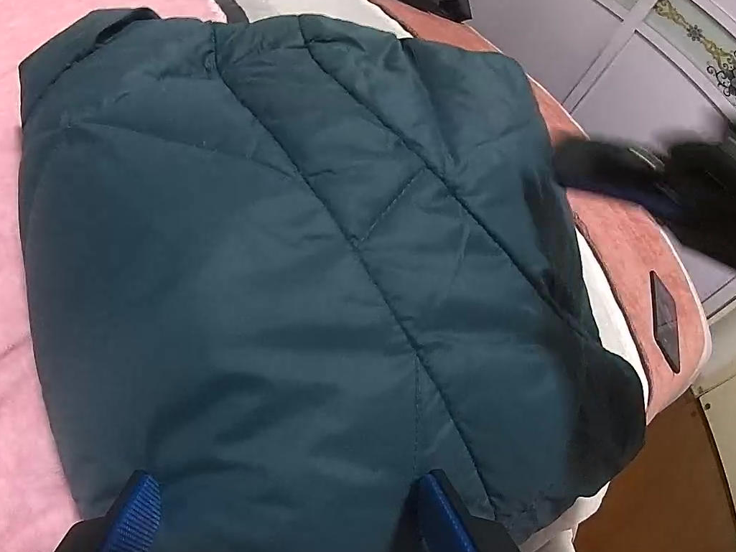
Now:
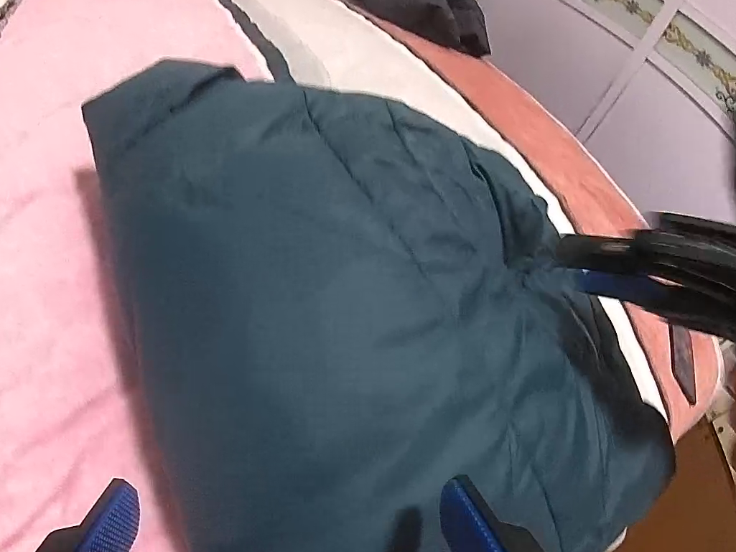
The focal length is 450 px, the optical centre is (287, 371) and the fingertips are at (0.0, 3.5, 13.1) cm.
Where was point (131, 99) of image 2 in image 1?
[55, 49]
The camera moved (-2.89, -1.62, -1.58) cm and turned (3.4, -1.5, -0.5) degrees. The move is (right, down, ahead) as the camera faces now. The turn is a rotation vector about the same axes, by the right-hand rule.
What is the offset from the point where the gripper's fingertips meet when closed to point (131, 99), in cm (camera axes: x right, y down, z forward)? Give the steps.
Same point in image 1: (55, 49)
Lens distortion: too large to triangulate
Depth ≈ 19.1 cm
Right of the camera ≈ -8.1 cm
Down from the camera ≈ -14.1 cm
From the fingertips = (right, down, depth) - fingertips = (-8.1, -14.1, 19.1) - (0.0, 3.5, 13.1) = (-8.1, -17.6, 6.0) cm
Would the fingertips close on that exact spot? no
